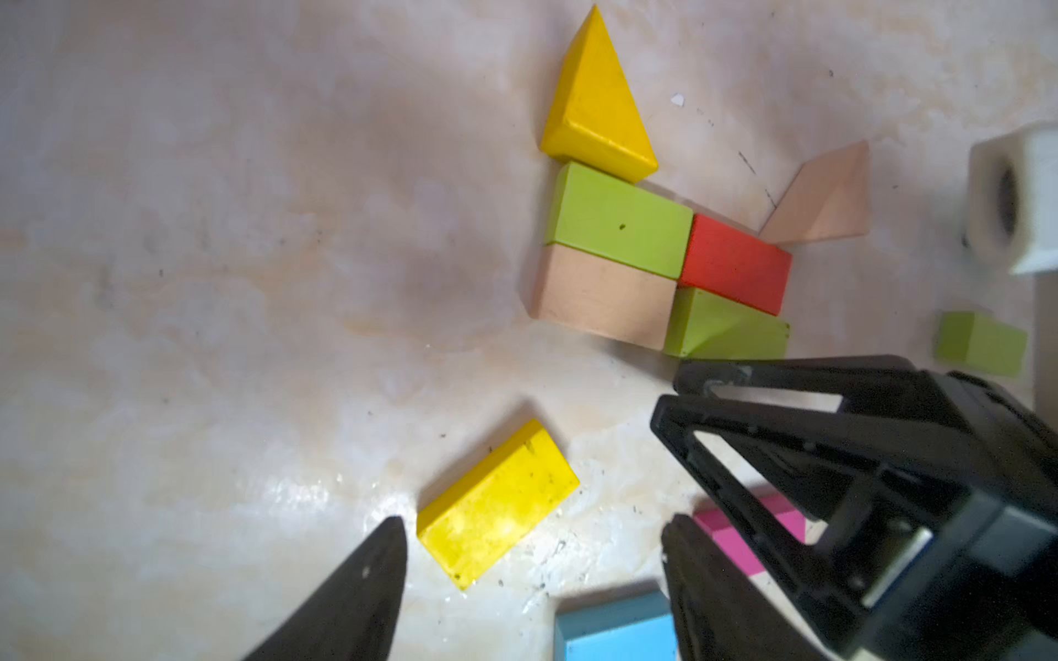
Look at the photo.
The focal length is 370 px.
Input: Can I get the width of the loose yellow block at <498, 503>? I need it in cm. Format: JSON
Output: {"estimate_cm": 3.3}
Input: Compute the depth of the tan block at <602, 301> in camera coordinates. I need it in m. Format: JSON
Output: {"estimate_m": 0.153}
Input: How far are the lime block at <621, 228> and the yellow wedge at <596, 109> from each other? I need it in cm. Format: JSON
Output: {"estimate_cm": 4.3}
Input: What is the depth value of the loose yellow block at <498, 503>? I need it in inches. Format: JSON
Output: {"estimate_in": 5.7}
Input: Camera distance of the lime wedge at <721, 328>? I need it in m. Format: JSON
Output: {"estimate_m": 0.171}
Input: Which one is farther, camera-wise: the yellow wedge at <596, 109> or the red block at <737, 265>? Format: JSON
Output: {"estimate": "red block"}
